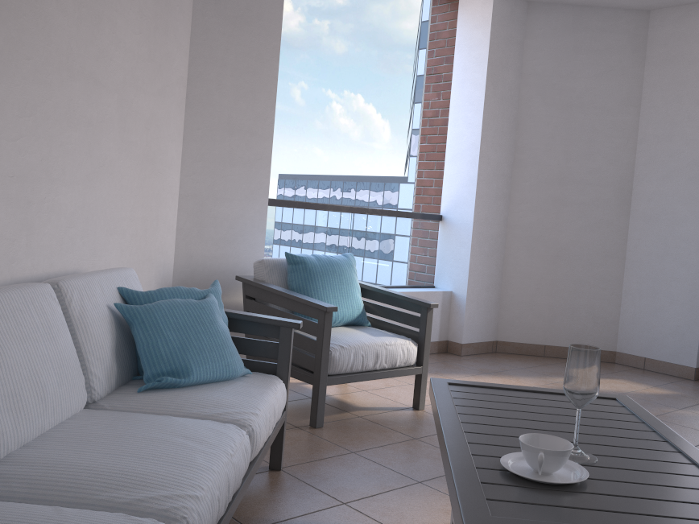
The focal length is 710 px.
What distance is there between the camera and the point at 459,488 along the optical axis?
1528mm

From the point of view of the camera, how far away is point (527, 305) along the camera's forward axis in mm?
5906

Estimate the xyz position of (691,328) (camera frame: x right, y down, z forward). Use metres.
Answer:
(2.62, 0.51, 5.43)

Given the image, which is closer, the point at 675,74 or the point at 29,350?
the point at 29,350

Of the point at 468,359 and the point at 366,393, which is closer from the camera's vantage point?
the point at 366,393

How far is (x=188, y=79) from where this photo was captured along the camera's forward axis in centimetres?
386

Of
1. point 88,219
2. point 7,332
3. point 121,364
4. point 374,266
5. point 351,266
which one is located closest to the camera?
point 7,332

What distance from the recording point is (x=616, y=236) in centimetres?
583

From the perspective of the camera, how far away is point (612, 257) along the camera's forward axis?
19.2 feet

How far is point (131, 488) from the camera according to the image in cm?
158

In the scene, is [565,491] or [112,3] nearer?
[565,491]

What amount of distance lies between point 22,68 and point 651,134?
16.1 ft

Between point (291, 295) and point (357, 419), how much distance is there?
0.72 meters

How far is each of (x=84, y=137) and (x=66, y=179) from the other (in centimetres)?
21

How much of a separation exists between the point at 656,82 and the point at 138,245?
14.3ft

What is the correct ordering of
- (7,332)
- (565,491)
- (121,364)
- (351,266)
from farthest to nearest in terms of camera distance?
(351,266) > (121,364) > (7,332) > (565,491)

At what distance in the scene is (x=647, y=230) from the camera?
18.7 ft

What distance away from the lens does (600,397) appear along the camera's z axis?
250 centimetres

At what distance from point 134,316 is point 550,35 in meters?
4.57

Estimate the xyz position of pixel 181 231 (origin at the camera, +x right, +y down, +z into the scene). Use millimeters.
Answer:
(-917, -168, 3926)

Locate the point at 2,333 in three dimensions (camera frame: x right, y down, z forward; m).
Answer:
(-0.86, 0.18, 1.79)

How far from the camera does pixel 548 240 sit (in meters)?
5.86

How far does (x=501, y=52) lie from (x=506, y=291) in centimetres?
193
